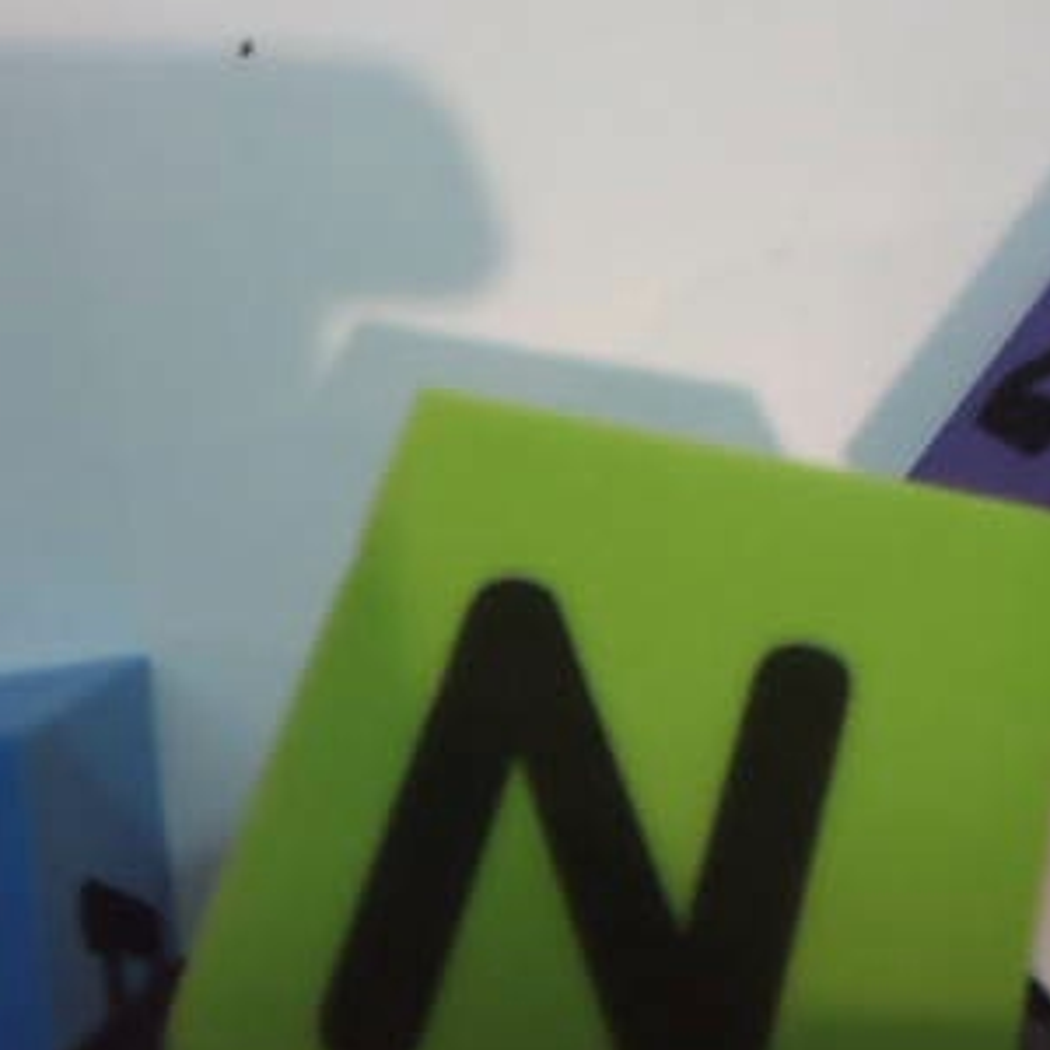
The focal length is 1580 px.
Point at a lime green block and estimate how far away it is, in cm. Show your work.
Location: (820, 659)
Opposite edges: (266, 776), (1029, 924)
Size in pixels = √((1029 − 266)² + (924 − 776)²) = 777 px
Actual size ≈ 4.5 cm
Depth = focal length × actual size / size in pixels = 1580 × 4.5 / 777 = 9.2 cm
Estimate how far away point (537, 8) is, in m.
0.183
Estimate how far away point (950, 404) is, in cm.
19.1
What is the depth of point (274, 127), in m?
0.177
